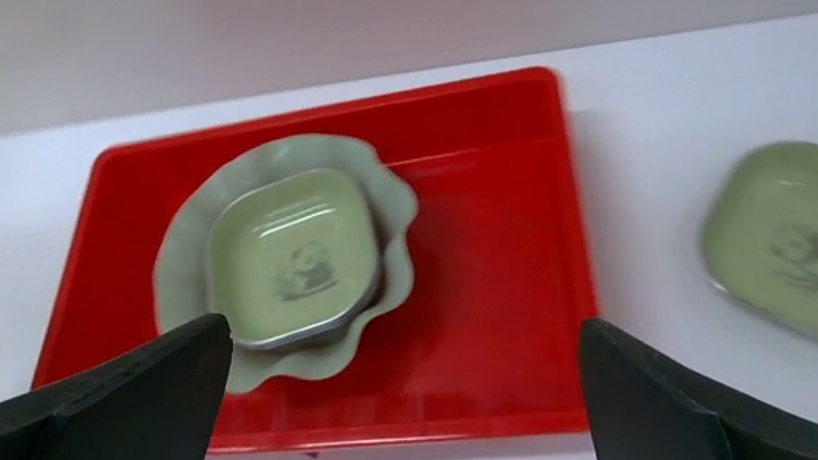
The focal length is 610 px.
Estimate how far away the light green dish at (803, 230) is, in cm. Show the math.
Actual span: about 14.1 cm
Opposite edges: (802, 142), (802, 329)
Span in the image = 329 - 142 = 187 px
Distance from the camera = focal length * actual span / span in the image = 610 * 14.1 / 187 = 46.0 cm
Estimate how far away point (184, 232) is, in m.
0.520
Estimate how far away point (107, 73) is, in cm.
64.0
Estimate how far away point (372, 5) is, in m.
0.552
